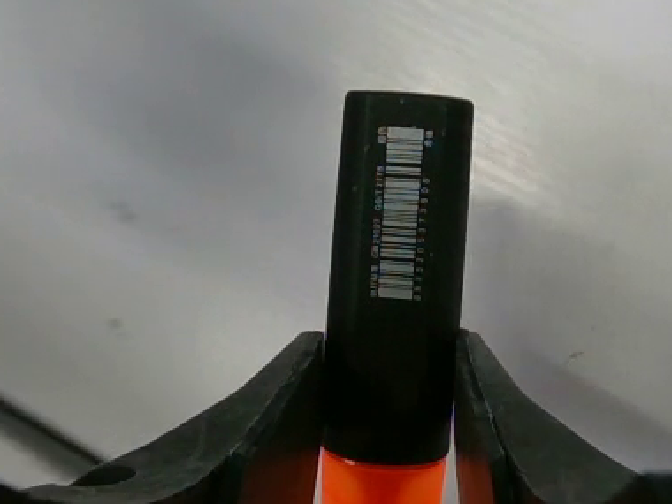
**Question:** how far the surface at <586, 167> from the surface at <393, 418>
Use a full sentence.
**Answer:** distance from the surface at <586, 167> to the surface at <393, 418> is roughly 11.5 cm

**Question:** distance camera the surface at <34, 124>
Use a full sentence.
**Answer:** The surface at <34, 124> has a depth from the camera of 26.8 cm.

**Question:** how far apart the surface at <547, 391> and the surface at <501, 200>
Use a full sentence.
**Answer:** Going straight from the surface at <547, 391> to the surface at <501, 200> covers 6.2 cm.

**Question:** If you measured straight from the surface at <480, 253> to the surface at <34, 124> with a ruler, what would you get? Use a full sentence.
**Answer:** The distance of the surface at <480, 253> from the surface at <34, 124> is about 17.0 cm.

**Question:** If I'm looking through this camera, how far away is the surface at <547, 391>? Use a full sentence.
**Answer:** Measured from the camera, the surface at <547, 391> is 21.2 cm away.

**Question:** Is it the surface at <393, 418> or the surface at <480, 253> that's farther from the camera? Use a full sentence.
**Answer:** In this photo, of the surface at <393, 418> and the surface at <480, 253>, the more distant one is the surface at <480, 253>.

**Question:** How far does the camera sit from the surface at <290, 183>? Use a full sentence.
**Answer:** The camera is separated from the surface at <290, 183> by 23.8 cm.

